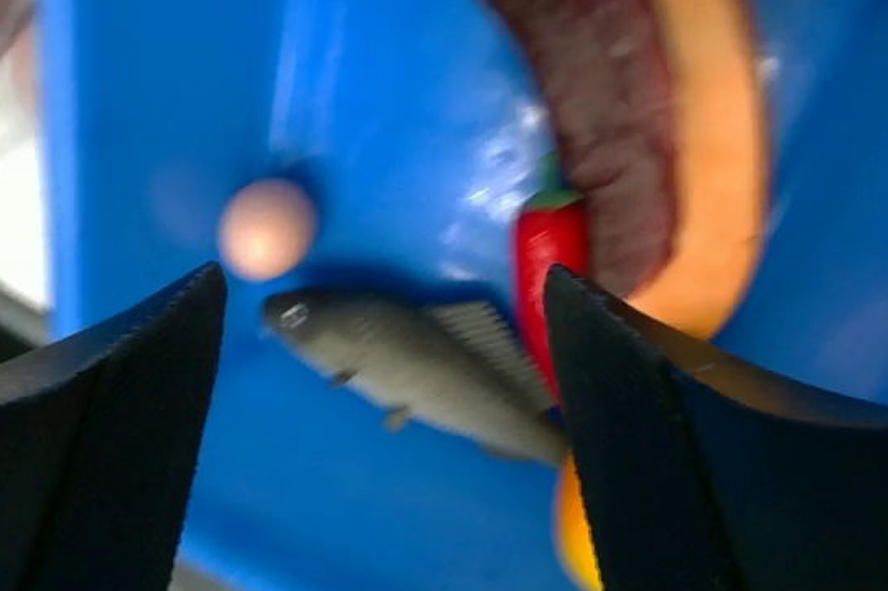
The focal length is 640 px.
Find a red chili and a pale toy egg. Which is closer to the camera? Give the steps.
Red chili: at (551, 224), depth: about 26.4 cm
Pale toy egg: at (269, 219), depth: about 32.3 cm
Comparison: 26.4 < 32.3
Closer: red chili
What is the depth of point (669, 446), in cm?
8.3
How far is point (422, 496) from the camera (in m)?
0.32
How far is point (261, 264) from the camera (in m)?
0.33
